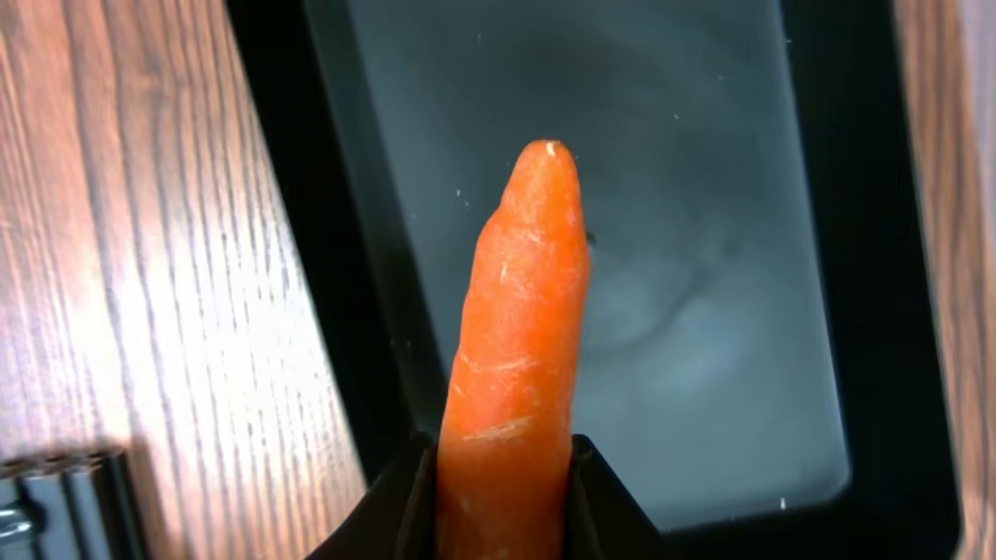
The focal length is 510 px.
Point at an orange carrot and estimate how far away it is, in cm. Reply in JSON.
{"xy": [506, 420], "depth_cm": 7.8}
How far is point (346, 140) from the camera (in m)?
0.20
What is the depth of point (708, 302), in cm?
19.7
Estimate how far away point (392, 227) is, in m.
0.20
